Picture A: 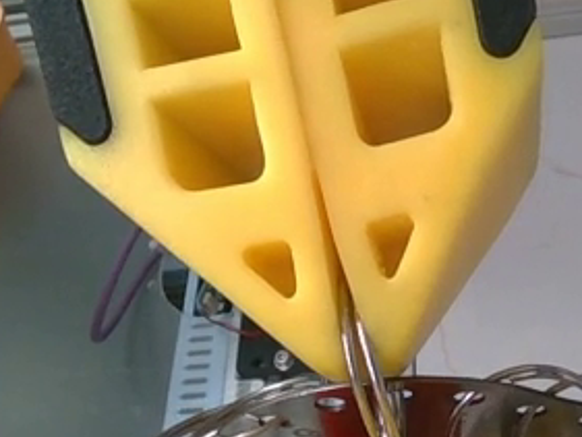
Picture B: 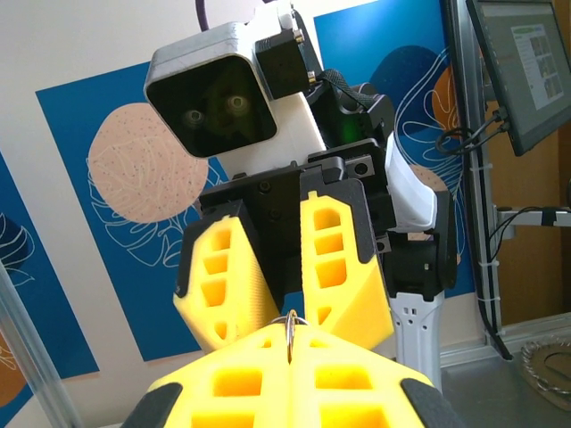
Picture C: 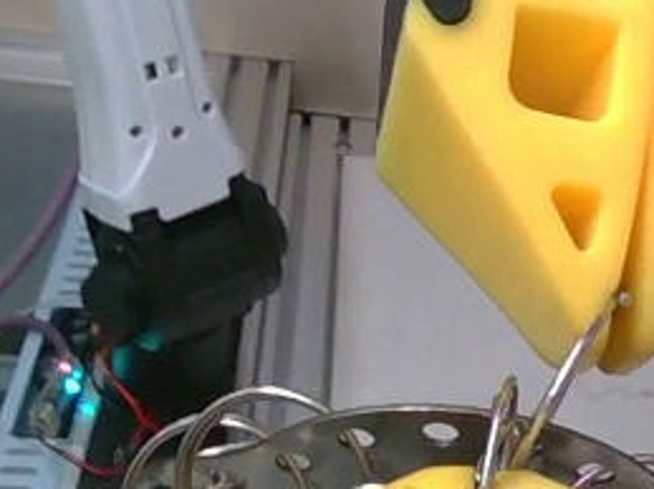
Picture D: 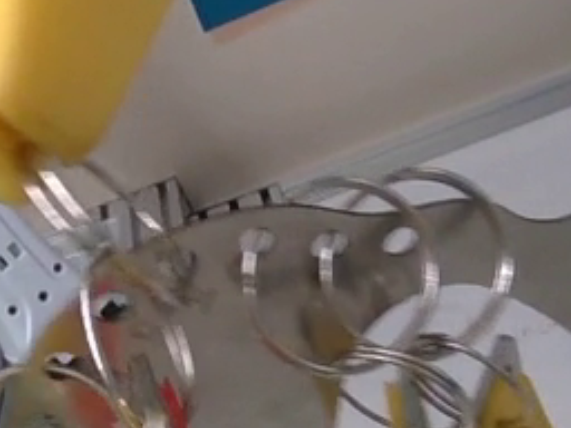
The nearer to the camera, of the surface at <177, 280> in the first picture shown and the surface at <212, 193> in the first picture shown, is the surface at <212, 193> in the first picture shown.
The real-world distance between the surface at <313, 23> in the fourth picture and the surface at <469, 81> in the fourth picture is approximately 16.7 centimetres.
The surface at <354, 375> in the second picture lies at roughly 7.2 centimetres from the camera.
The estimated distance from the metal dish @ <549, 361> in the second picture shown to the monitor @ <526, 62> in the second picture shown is 56.9 centimetres.
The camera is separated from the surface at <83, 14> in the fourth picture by 8.4 centimetres.
